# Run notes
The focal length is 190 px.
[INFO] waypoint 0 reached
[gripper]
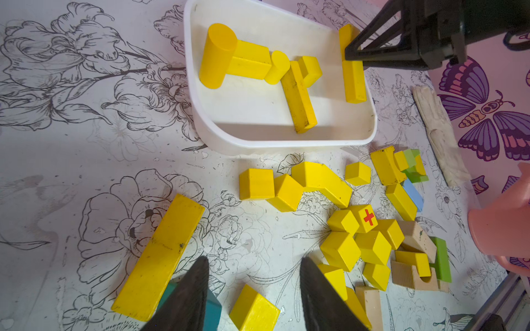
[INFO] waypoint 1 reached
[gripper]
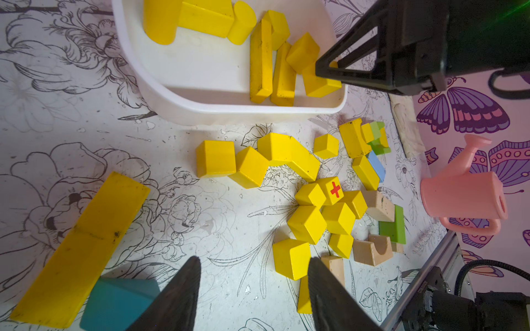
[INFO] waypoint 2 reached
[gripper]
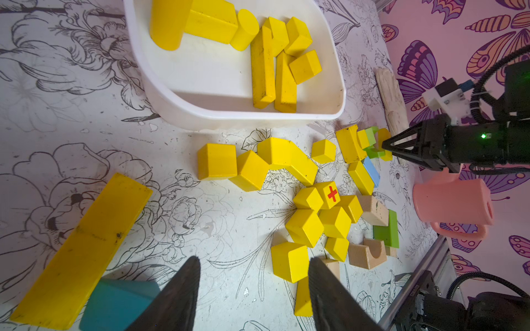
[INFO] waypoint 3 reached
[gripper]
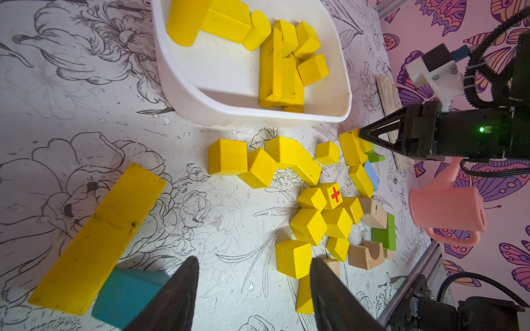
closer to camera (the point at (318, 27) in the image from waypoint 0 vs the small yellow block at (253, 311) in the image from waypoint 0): small yellow block at (253, 311) in the image from waypoint 0
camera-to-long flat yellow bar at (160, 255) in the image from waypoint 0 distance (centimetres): 16
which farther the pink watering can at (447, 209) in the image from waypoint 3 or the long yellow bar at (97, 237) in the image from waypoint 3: pink watering can
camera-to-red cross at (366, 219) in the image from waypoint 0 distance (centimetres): 25
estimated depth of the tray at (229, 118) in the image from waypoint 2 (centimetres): 14
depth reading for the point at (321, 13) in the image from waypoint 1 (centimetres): 25
